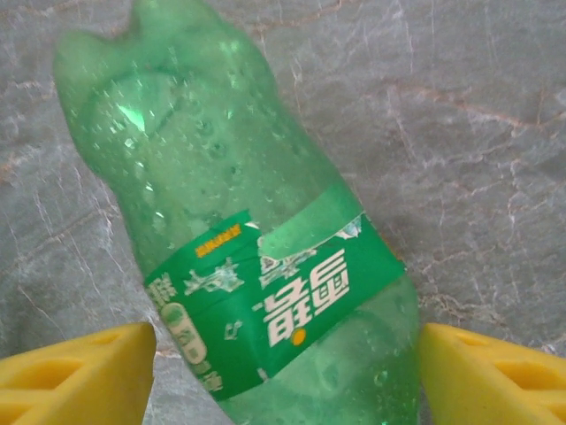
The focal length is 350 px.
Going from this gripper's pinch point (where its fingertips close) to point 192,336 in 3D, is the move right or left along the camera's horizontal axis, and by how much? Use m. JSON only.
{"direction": "left", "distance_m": 0.020}

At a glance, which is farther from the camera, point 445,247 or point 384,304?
point 445,247

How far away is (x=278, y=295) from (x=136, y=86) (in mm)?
54

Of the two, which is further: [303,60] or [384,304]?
[303,60]

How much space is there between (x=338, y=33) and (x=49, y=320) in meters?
0.172

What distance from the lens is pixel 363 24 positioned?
0.431ft

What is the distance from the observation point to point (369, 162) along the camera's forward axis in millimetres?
126

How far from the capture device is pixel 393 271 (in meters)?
0.079

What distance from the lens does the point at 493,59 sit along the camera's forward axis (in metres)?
0.119

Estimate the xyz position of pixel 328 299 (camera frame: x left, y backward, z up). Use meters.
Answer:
(-0.009, -0.073, -0.019)

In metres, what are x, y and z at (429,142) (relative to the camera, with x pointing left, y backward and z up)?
(-0.050, -0.122, 0.024)

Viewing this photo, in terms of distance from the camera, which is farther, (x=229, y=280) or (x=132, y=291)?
(x=132, y=291)

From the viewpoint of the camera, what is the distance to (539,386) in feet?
0.228

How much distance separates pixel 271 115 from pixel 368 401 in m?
0.067

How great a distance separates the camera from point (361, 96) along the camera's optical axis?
0.423 ft

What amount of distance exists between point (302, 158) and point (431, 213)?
0.065 metres

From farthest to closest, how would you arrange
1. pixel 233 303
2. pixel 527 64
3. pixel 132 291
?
pixel 132 291
pixel 527 64
pixel 233 303

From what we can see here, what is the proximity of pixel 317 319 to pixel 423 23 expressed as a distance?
115 mm

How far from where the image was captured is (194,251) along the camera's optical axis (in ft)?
0.226

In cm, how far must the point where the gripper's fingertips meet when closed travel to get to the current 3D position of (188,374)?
6.3

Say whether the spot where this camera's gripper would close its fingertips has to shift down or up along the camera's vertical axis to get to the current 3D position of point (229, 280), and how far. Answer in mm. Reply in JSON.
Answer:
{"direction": "up", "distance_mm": 21}

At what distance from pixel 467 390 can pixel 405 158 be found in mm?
77

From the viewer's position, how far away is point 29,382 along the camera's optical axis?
0.224 ft

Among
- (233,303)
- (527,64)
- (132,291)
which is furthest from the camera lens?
(132,291)

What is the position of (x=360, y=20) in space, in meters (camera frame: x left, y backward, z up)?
(-0.028, -0.132, 0.072)

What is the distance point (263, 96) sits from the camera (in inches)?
3.07

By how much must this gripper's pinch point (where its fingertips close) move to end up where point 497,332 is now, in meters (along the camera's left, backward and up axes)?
(-0.068, -0.018, -0.005)
